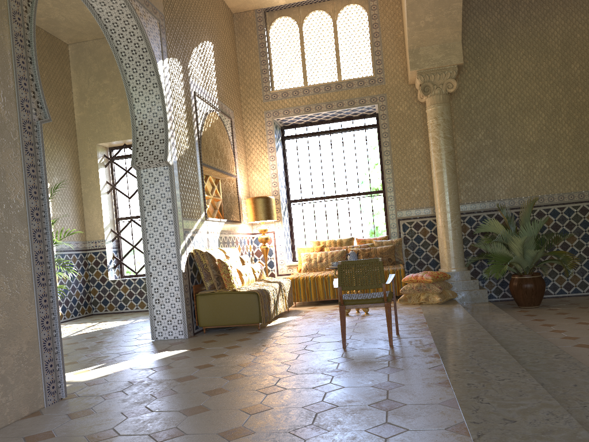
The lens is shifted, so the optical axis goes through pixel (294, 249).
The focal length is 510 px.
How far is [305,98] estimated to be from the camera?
13.6 metres

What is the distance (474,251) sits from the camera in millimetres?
12892

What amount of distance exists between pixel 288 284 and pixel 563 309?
19.4 ft

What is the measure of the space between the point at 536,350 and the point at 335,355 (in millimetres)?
2673

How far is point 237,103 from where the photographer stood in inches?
535

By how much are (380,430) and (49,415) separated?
3342mm

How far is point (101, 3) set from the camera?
805cm

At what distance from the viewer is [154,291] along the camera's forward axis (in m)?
9.19

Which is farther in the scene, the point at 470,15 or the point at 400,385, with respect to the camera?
the point at 470,15

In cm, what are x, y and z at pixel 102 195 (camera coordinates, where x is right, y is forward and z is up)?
(-563, 1491, 158)

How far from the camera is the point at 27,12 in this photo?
569cm

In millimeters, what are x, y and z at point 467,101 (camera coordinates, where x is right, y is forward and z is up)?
(4373, 12843, 3727)

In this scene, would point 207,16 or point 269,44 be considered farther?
point 269,44

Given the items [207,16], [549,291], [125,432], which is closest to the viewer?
[125,432]

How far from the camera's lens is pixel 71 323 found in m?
13.4

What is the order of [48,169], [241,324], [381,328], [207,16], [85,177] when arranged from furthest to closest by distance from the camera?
1. [85,177]
2. [48,169]
3. [207,16]
4. [241,324]
5. [381,328]

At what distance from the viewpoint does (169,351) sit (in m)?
7.96

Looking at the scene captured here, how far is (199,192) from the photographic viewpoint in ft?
33.8

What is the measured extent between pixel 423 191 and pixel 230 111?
5340 mm

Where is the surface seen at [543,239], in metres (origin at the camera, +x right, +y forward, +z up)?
(5.61, 11.46, 0.23)

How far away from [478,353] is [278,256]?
326 inches

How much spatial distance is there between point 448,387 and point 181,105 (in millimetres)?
7386

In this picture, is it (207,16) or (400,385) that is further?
(207,16)
